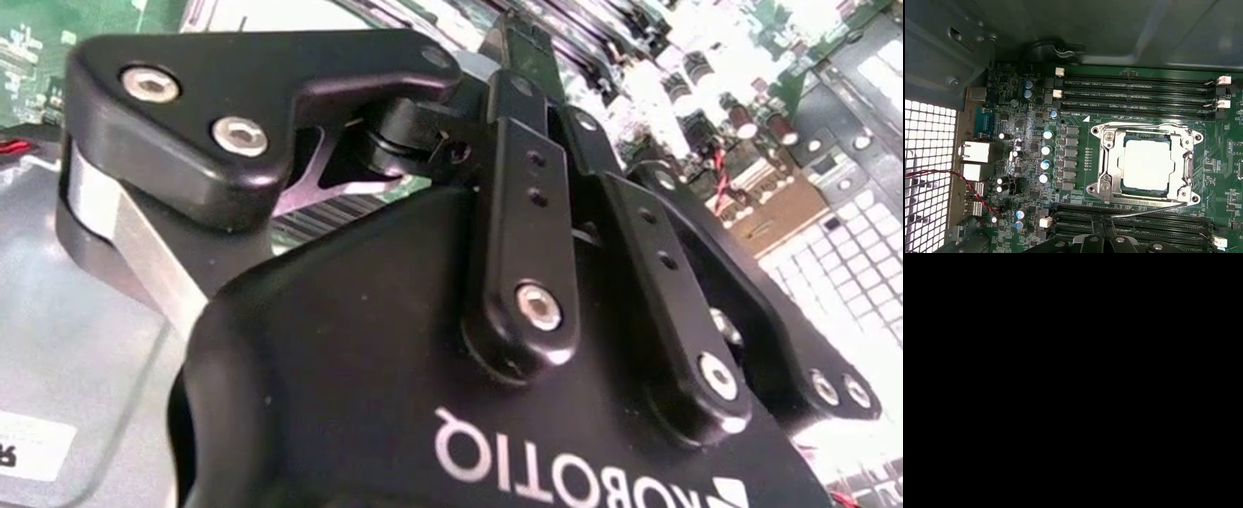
the green board at (1079, 173) distance from viewpoint - 7.8 inches
the cpu cover at (1109, 157) or point (1141, 39) farther away - The cpu cover at (1109, 157)
point (958, 121) distance from lens - 7.0 inches
distance from camera to point (1189, 146) - 7.4 inches
